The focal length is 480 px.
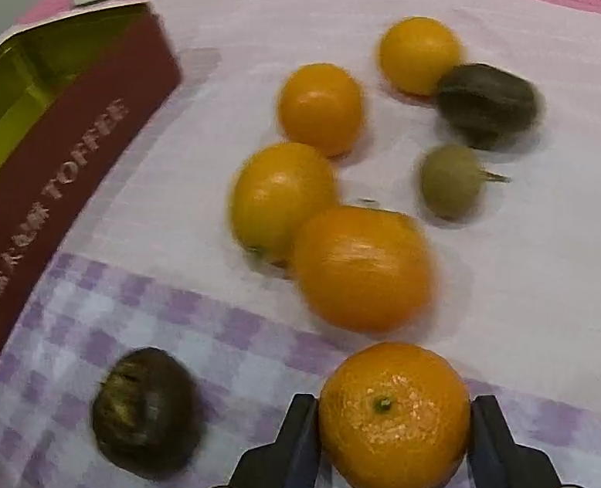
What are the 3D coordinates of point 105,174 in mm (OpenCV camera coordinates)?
(-99, -35, 224)

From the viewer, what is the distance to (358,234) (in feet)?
0.402

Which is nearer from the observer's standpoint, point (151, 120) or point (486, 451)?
point (486, 451)

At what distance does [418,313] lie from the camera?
125 millimetres

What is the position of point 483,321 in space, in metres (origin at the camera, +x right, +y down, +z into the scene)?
(0.055, 0.023, 0.136)

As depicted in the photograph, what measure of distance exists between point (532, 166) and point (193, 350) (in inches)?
5.55

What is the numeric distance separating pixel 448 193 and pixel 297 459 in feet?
0.320

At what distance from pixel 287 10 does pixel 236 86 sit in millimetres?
83

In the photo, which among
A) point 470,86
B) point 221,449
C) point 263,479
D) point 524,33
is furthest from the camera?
point 524,33

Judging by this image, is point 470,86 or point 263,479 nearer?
point 263,479

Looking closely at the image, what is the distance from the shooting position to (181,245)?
183 mm

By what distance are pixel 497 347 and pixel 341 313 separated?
4.9 cm

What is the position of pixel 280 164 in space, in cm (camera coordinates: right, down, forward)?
(-0.7, -2.5, 14.8)

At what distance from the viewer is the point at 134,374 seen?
0.433ft

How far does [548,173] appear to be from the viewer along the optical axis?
16.2 cm

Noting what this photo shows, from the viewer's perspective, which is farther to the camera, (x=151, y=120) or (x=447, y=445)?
(x=151, y=120)

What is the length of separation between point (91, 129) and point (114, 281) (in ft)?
0.259

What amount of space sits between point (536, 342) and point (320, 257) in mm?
69

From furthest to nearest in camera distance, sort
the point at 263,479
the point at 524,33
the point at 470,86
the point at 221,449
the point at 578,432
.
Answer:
the point at 524,33 > the point at 470,86 > the point at 221,449 > the point at 578,432 > the point at 263,479

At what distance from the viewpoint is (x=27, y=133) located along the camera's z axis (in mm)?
177

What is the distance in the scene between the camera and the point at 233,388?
0.470 feet

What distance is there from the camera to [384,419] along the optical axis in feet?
0.319

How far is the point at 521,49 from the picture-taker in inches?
8.24
